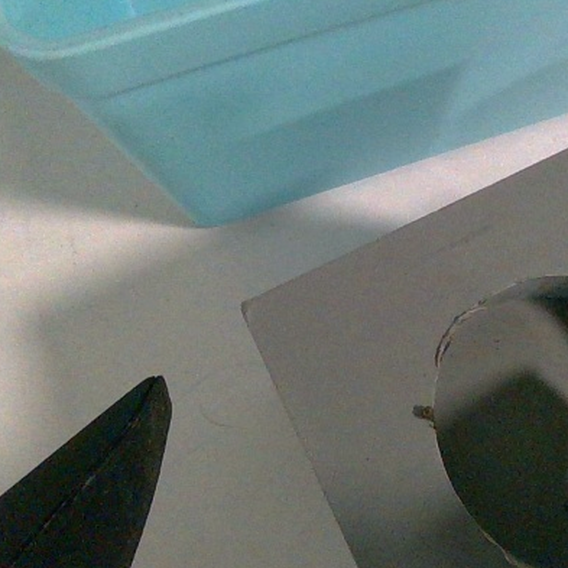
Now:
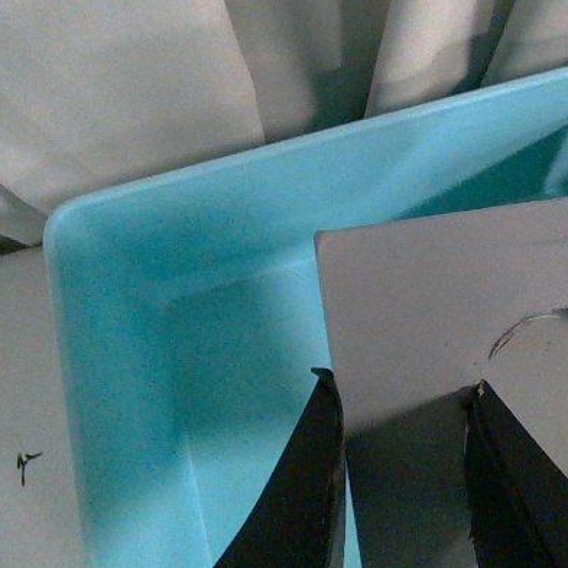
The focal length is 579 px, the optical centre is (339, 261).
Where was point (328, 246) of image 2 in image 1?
moved
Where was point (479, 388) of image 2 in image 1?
on the gripper
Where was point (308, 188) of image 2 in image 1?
out of view
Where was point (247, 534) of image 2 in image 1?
on the gripper
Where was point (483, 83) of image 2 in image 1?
out of view
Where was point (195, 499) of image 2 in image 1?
out of view
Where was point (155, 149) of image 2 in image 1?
out of view
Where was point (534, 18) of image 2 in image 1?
out of view
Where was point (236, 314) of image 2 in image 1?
out of view
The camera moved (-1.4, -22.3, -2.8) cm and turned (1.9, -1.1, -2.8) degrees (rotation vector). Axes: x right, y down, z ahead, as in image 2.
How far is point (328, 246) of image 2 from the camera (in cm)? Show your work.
Same point in image 1: it moved, so can't triangulate
Depth ≈ 10.3 cm
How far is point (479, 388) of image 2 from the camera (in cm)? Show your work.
Same point in image 1: it moves with the camera, so can't triangulate
Depth ≈ 8.9 cm
